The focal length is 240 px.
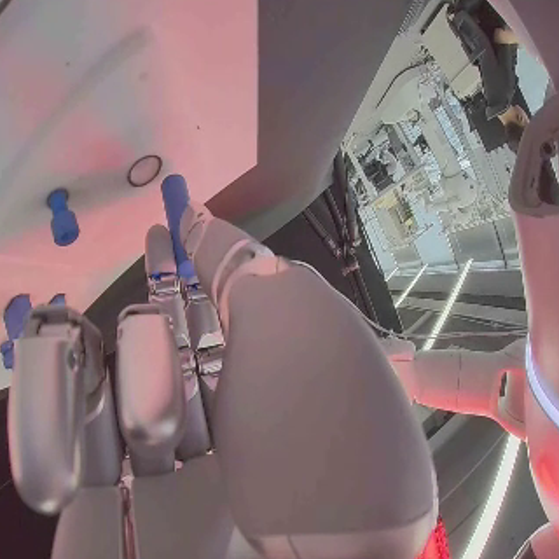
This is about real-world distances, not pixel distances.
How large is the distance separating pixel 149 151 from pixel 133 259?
123 millimetres

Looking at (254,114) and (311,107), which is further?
(311,107)

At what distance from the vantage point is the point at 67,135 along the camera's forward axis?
65 mm

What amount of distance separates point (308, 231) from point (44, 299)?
0.630m

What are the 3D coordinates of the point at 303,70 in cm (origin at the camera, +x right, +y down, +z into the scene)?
(2.0, -12.1, 14.9)

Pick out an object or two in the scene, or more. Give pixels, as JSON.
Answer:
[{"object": "blue peg", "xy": [175, 217]}]

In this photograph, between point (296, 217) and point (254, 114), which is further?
point (296, 217)

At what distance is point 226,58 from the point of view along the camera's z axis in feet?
0.328

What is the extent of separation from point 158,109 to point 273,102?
93 millimetres

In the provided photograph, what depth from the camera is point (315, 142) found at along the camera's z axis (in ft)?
0.935

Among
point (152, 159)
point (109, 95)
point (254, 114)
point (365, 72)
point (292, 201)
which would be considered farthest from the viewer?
point (292, 201)

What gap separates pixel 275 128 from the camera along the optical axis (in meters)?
0.195

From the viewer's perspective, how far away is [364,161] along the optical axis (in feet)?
10.731

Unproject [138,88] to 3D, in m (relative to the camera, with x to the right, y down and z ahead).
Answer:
(-0.058, -0.068, 0.079)

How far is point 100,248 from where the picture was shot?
0.144 meters

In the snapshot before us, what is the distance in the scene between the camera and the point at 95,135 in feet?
0.254

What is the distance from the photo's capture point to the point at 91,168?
8.8cm

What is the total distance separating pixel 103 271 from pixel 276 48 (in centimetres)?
19.5
